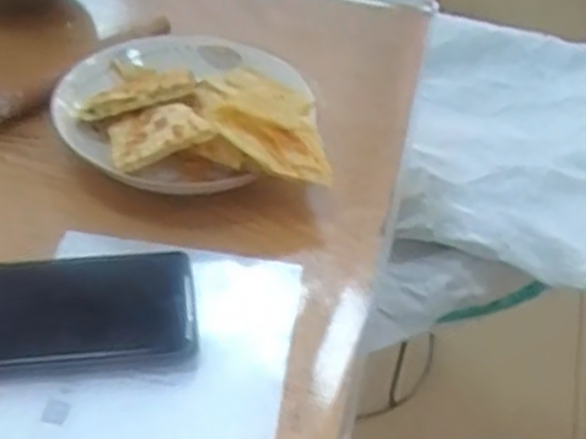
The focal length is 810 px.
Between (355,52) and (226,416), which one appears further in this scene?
(355,52)

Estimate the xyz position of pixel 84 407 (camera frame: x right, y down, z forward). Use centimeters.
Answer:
(-10.6, 9.5, 40.6)

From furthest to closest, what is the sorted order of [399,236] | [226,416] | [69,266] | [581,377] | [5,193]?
[581,377] → [399,236] → [5,193] → [69,266] → [226,416]

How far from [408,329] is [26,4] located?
481 mm

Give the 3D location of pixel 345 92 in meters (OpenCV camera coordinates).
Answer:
(0.040, -0.096, 0.616)

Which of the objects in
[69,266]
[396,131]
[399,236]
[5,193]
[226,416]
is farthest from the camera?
[399,236]

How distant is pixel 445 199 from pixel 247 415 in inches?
20.12

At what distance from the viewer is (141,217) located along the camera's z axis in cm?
50.6

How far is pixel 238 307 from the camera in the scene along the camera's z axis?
0.46 metres

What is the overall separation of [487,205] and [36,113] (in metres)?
0.50

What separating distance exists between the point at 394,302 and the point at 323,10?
1.026 ft

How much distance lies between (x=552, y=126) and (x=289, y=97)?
1.739 ft

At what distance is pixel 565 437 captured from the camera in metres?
1.36

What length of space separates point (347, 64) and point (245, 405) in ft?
1.02

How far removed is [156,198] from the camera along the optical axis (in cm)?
51.0

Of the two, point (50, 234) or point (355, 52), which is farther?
point (355, 52)

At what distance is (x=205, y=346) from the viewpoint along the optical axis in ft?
1.42

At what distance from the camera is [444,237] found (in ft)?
2.78

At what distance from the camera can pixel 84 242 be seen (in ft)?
1.58

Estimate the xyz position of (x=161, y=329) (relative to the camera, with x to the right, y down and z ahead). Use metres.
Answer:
(-0.070, 0.058, 0.427)

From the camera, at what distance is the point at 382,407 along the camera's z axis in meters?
1.29

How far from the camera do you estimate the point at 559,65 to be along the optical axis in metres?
1.09

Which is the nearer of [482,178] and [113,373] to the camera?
[113,373]
